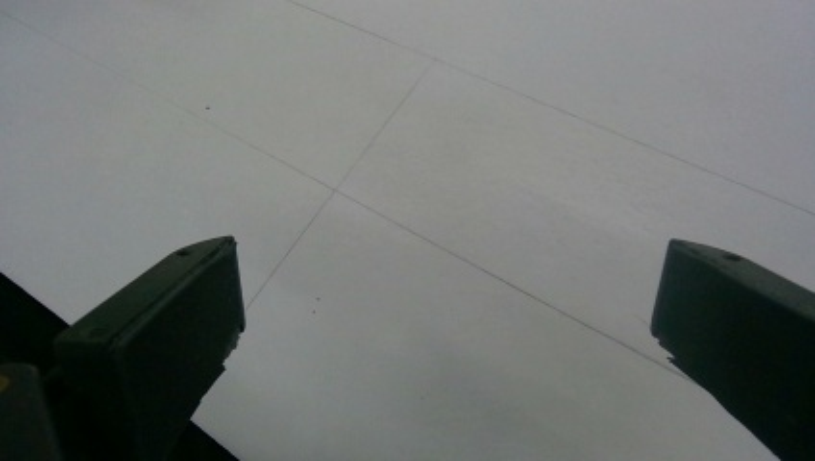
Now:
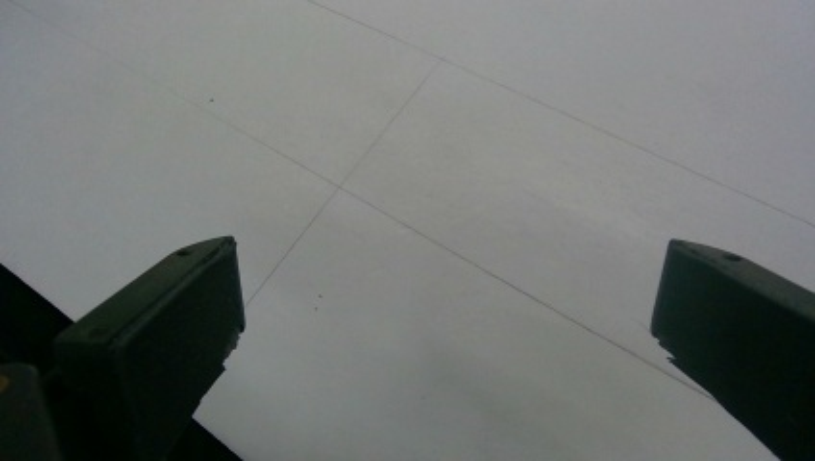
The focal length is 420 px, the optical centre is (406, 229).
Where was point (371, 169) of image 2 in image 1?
[368, 171]
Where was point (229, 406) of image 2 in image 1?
[229, 409]
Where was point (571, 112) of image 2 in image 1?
[566, 109]
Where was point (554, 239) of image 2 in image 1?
[551, 235]
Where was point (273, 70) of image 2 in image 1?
[269, 75]
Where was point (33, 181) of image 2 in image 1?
[33, 190]
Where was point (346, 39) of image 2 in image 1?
[341, 42]
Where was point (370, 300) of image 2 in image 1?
[368, 301]
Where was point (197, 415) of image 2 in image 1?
[195, 417]
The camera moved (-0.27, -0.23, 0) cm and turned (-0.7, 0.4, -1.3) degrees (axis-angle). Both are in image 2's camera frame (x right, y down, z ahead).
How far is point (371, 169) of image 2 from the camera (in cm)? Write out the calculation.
In image 1: (368, 171)
Lens distortion: small
Without the rotation = (368, 171) rotated by (0.7, -0.4, 1.3) degrees = (366, 165)
Parallax in x = 366 - 371 = -5 px, too small to triangulate
Depth by eye ≈ 19.9 cm
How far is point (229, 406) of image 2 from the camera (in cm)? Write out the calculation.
In image 1: (229, 409)
Lens distortion: small
Without the rotation = (229, 409) rotated by (0.7, -0.4, 1.3) degrees = (222, 399)
Parallax in x = 222 - 229 = -7 px, too small to triangulate
Depth by eye ≈ 16.0 cm
